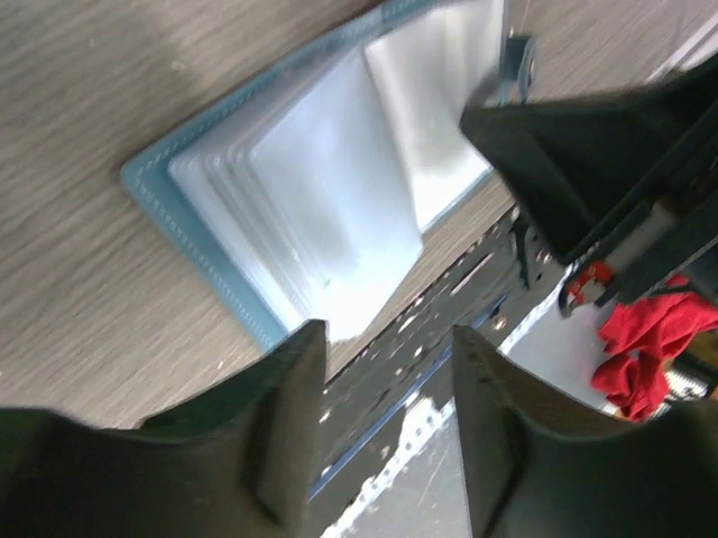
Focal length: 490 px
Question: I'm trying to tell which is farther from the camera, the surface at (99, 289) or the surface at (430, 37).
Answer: the surface at (430, 37)

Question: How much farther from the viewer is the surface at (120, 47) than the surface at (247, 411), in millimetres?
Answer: 49 mm

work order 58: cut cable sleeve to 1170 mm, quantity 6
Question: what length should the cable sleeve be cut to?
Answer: the cable sleeve should be cut to 1170 mm.

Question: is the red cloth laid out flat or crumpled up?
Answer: the red cloth is crumpled up.

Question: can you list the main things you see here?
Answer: there's a blue-edged item with white sheets, a wood-look surface, dark gripper parts, a black metal-looking rail and a red cloth.

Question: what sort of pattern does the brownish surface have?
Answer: it has a streaky wood-grain look.

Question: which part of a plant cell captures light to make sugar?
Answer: the chloroplast

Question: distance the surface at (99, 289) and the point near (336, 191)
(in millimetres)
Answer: 79 mm

